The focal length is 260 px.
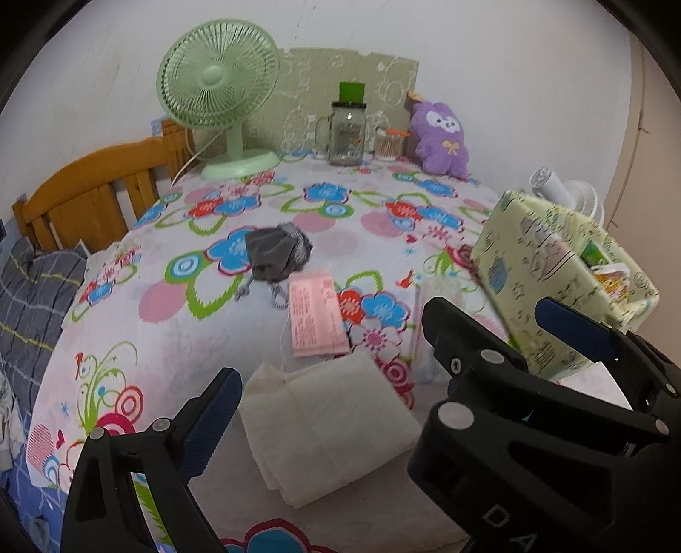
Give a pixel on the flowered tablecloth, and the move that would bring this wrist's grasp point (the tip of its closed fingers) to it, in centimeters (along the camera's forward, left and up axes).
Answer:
(170, 349), offset (4.0, 13.5, -0.6)

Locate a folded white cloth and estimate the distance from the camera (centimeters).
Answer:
(328,426), 13.1 centimeters

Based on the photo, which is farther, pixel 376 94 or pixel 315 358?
pixel 376 94

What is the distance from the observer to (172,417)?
0.134 meters

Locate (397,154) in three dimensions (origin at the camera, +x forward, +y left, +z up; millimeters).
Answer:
(551, -130, 343)

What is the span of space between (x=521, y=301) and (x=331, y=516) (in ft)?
0.681

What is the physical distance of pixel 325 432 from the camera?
128mm

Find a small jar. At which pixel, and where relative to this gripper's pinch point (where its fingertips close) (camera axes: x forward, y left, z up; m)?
(387, 145), offset (0.394, -0.103, 0.385)

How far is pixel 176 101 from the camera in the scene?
276mm

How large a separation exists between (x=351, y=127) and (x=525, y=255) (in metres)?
0.421

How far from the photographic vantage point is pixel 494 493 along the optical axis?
3.3 centimetres

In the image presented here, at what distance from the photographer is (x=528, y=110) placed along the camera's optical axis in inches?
19.64

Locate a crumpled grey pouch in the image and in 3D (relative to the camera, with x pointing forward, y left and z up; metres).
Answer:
(277,251), at (0.215, 0.056, 0.039)

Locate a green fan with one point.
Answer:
(217, 81)

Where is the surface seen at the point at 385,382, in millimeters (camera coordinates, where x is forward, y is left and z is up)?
(154, -26, -52)

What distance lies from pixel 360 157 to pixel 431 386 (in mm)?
479

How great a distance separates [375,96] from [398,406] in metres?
0.661

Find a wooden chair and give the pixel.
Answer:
[94,192]

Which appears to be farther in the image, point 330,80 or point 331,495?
point 330,80

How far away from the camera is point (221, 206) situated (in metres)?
0.343

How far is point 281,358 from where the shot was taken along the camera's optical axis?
0.582ft

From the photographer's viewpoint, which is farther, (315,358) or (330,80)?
(330,80)

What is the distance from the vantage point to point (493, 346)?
0.226 ft
